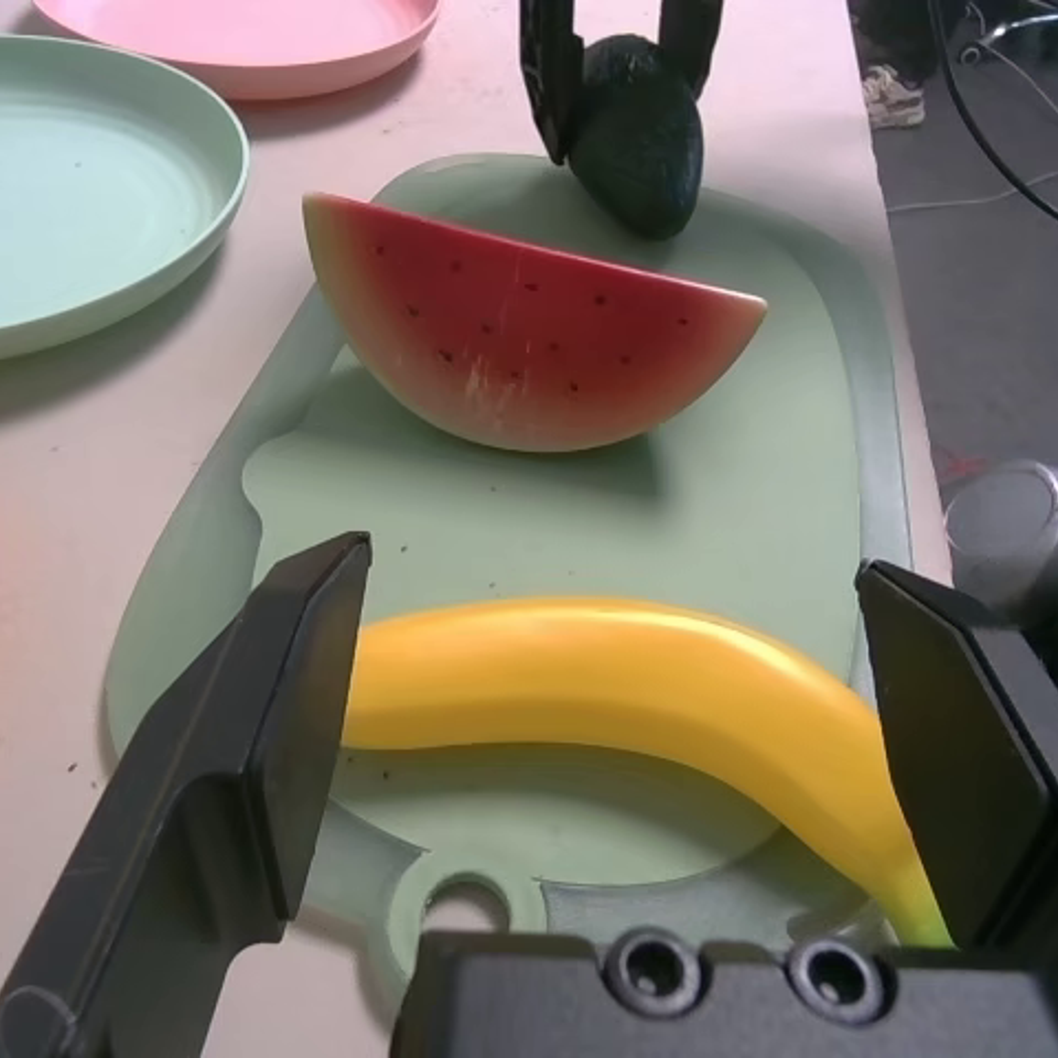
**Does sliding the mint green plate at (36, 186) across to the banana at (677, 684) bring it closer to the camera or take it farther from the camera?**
Closer

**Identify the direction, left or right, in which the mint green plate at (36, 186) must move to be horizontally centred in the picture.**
Right

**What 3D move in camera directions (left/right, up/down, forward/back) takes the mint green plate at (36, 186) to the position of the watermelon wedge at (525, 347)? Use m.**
Right: 0.192 metres, then down: 0.082 metres, then back: 0.088 metres

